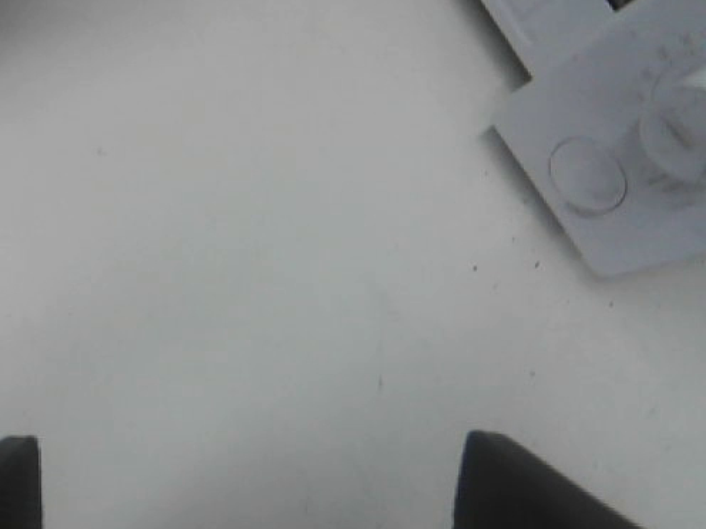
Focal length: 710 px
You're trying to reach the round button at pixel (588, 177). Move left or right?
right
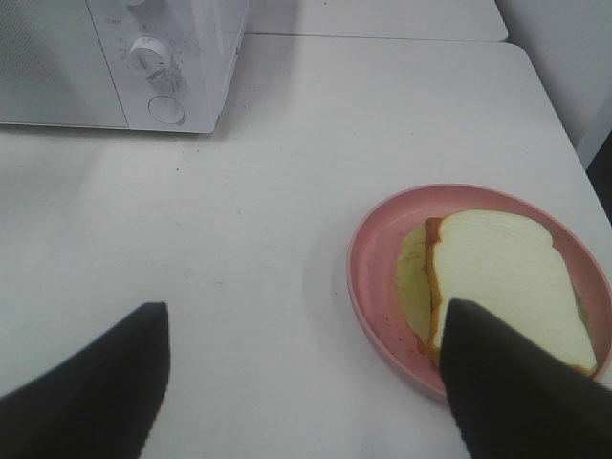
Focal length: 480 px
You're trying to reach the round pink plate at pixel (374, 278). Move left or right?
right
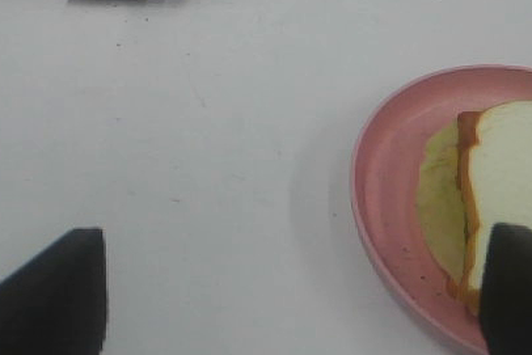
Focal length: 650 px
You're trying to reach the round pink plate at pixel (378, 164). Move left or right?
right
